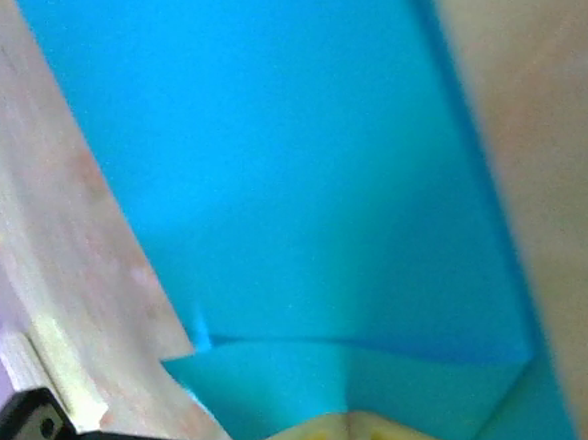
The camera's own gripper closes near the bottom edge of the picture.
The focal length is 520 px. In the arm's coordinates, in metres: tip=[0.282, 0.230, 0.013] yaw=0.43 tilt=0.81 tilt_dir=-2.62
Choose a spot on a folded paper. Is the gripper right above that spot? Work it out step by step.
Folded paper: pixel (310, 154)
Spot straight below the gripper: (361, 428)
Error right in the picture ≈ -0.008 m
Error up in the picture ≈ 0.051 m
Picture right, in the arm's axes = (cos(yaw), sin(yaw)) = (cos(0.43), sin(0.43)) = (0.909, 0.417)
Picture up, in the arm's axes = (-sin(yaw), cos(yaw)) = (-0.417, 0.909)
Move = error right × picture right + error up × picture up = -0.008 × (0.909, 0.417) + 0.051 × (-0.417, 0.909) = (-0.029, 0.043) m
Goal = tip + move = (0.282, 0.230) + (-0.029, 0.043) = (0.253, 0.273) m
Distance to move = √((-0.029)² + 0.043²) = 0.052 m
Lined up (within 0.02 m)? 0.052 ≥ 0.02, so no
